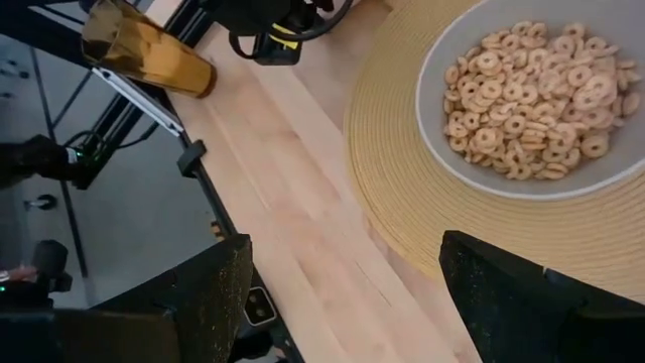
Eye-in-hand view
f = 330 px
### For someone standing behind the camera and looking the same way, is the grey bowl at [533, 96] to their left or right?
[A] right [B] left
A

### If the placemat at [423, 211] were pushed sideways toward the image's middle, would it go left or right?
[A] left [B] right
A

